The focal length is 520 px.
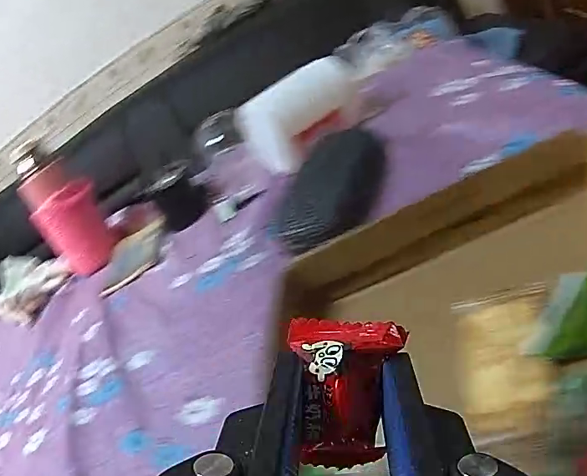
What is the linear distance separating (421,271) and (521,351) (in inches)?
4.11

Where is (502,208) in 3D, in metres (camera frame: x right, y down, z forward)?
(0.124, -0.018, 0.288)

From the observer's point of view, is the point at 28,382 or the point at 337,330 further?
the point at 28,382

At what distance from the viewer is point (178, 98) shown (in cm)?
151.2

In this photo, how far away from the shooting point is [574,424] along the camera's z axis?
156 mm

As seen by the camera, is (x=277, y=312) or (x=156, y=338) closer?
(x=277, y=312)

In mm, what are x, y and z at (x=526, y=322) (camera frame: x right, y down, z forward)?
(105, 39, 214)

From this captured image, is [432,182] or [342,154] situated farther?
[342,154]

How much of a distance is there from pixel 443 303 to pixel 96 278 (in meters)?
0.473

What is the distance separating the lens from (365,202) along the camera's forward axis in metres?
0.387

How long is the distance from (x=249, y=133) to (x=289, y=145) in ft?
0.220

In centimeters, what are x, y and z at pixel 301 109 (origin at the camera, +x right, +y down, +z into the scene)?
(0.7, -12.5, 49.2)

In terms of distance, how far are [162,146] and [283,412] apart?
1.509 meters

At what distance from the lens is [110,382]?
0.382 m

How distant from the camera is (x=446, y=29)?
1.113m

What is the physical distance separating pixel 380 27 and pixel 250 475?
1.272m

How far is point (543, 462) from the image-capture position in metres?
0.160

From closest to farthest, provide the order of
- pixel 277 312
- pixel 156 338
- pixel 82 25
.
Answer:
pixel 277 312 → pixel 156 338 → pixel 82 25

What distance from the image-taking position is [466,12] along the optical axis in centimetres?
160.0

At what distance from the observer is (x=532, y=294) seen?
22.7 centimetres

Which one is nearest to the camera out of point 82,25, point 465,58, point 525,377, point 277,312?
point 525,377

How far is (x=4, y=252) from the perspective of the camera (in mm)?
1610

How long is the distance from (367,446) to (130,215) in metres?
0.636
